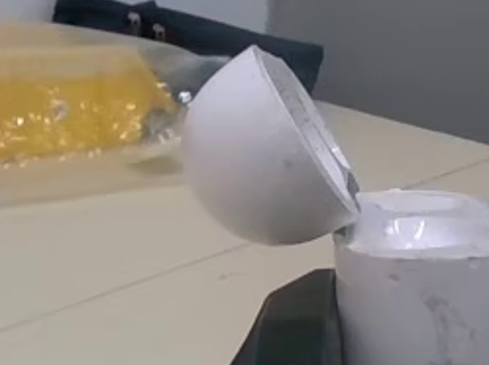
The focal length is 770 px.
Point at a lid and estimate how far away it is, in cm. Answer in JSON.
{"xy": [264, 161], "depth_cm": 7.9}
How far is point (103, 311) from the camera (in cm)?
33.6
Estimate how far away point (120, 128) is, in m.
0.56
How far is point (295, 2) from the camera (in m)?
0.94
